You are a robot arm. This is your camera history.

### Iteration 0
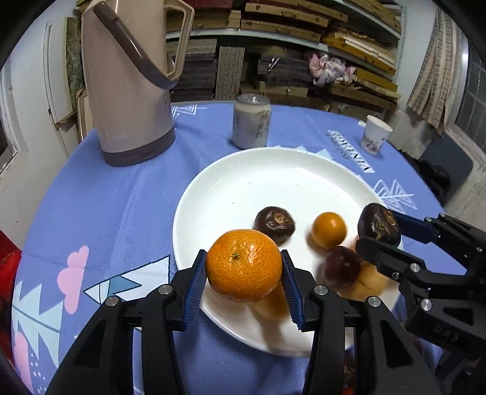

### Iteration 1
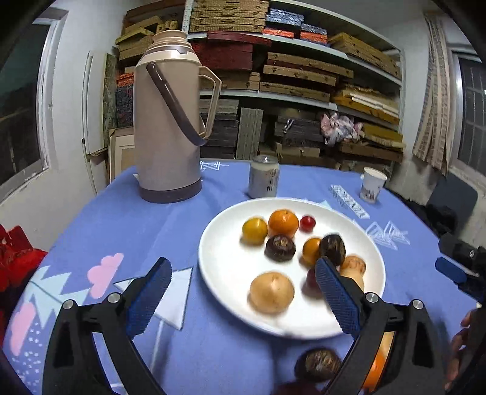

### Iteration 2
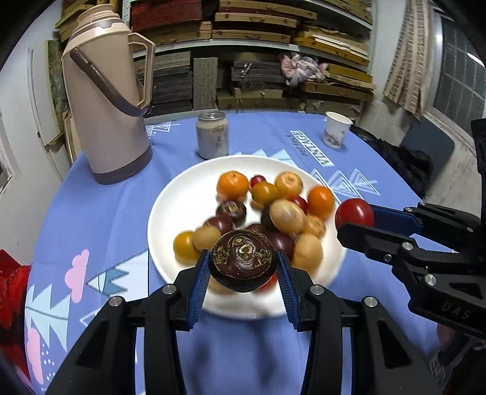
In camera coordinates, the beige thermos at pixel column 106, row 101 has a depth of 210 mm.
